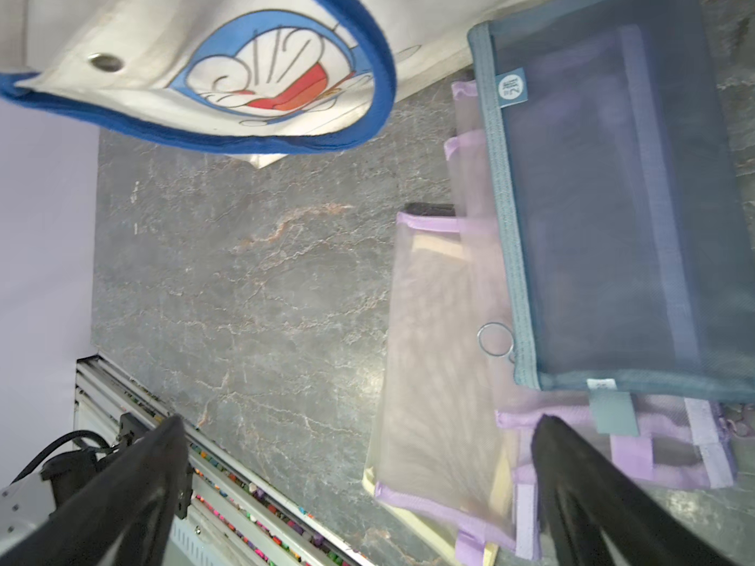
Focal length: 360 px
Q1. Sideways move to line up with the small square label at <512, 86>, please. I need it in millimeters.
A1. Approximately 101 mm right.

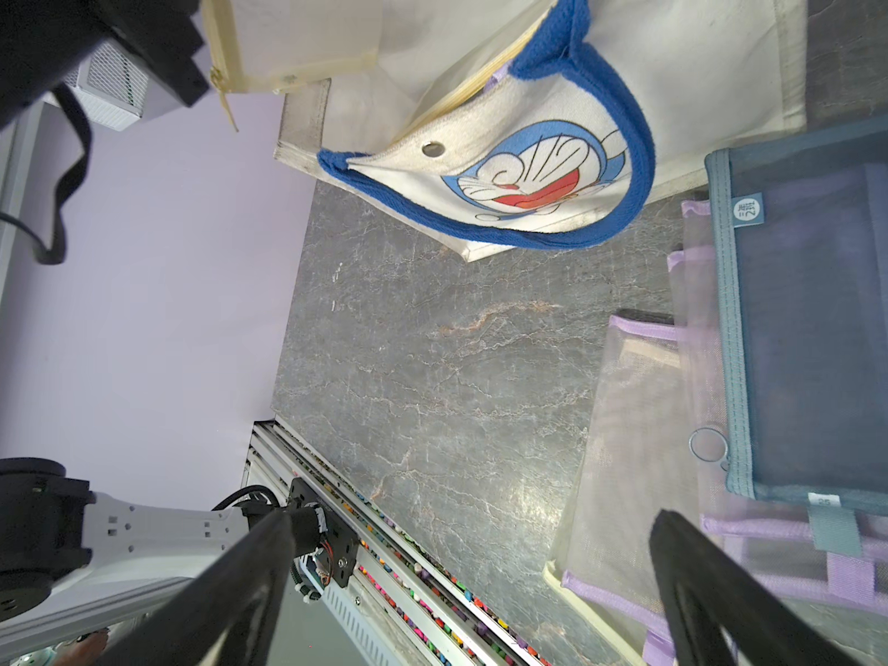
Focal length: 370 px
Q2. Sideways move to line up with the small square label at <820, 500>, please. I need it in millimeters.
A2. Approximately 217 mm right.

